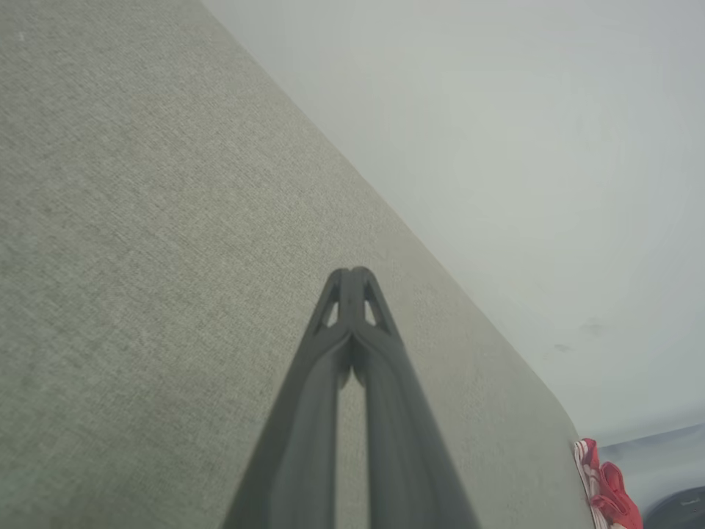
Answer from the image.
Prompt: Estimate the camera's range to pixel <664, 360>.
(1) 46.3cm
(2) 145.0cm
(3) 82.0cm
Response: (3) 82.0cm

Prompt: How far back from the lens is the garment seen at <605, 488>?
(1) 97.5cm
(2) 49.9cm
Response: (2) 49.9cm

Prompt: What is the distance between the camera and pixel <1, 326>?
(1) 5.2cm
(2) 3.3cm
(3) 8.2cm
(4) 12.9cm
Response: (4) 12.9cm

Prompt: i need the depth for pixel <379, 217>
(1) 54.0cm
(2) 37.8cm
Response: (2) 37.8cm

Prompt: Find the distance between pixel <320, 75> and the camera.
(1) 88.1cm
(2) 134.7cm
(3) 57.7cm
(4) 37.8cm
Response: (3) 57.7cm

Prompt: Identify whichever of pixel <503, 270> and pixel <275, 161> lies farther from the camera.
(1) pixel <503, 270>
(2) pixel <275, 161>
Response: (1) pixel <503, 270>

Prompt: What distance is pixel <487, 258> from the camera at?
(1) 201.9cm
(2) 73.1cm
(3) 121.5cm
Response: (2) 73.1cm

